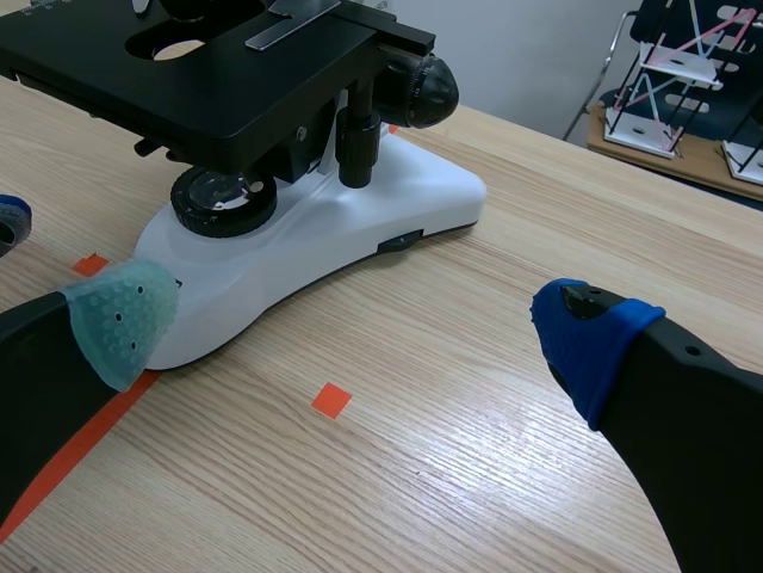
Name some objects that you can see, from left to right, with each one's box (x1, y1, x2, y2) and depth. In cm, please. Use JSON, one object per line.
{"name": "orange tape piece", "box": [0, 371, 160, 544], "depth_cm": 27.4}
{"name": "black and white microscope", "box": [0, 0, 485, 370], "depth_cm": 19.1}
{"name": "orange tape piece", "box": [73, 253, 108, 278], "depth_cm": 35.4}
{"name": "orange tape piece", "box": [312, 383, 352, 419], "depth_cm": 30.4}

